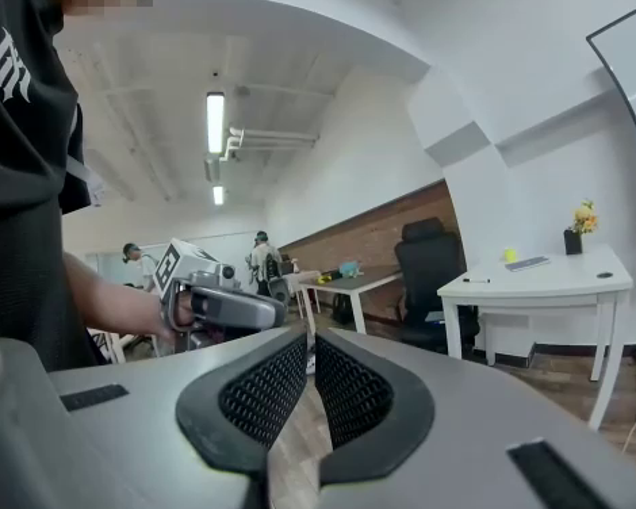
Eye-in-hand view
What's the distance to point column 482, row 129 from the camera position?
90.5 cm.

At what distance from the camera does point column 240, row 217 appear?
Depth: 523.5 cm.

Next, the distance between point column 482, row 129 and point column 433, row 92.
The distance is about 42.2 cm.

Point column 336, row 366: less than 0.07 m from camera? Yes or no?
No.

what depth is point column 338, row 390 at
I'd say 9.0 cm.

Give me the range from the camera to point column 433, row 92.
I'd say 102.2 cm.

